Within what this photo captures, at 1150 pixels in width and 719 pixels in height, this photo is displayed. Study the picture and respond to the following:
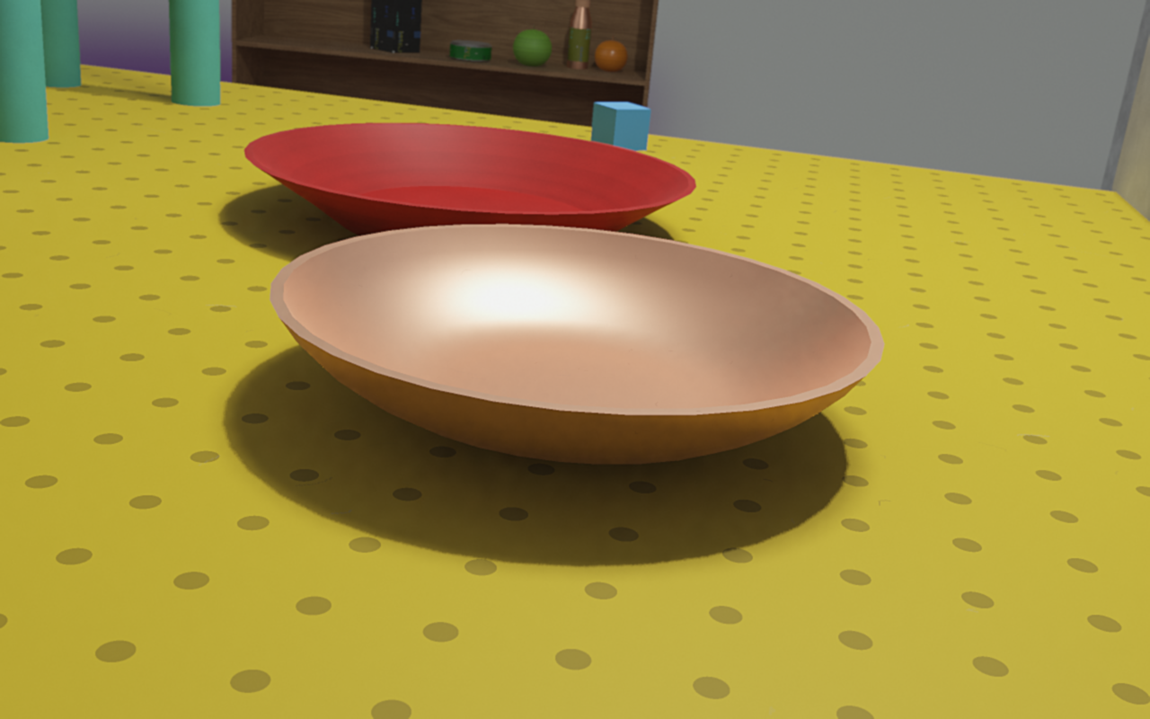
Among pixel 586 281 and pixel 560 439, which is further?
pixel 586 281

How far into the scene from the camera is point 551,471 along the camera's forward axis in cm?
26.0

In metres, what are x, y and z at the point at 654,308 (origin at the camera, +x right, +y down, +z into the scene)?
(0.023, -0.015, 0.343)

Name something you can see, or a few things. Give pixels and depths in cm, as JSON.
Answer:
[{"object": "plate", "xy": [465, 176], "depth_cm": 52.0}]

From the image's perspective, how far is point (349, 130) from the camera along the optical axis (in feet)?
1.69

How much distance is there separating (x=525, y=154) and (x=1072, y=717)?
0.39 metres

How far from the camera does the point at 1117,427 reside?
317mm

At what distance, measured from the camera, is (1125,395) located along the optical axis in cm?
34.3

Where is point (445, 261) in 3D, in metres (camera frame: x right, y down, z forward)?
(-0.037, -0.028, 0.340)

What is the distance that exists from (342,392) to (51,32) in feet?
1.66

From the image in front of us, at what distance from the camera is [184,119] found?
63.3 cm

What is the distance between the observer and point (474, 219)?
0.39 m

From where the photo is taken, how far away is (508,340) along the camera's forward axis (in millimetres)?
328

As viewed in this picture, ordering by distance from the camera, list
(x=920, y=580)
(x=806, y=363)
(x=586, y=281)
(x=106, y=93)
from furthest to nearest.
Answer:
(x=106, y=93) > (x=586, y=281) > (x=806, y=363) > (x=920, y=580)

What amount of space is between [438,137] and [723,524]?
33.2 cm

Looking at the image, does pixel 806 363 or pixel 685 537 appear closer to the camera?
pixel 685 537

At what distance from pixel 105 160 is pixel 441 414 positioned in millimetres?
354

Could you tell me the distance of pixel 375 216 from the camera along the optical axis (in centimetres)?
40.0
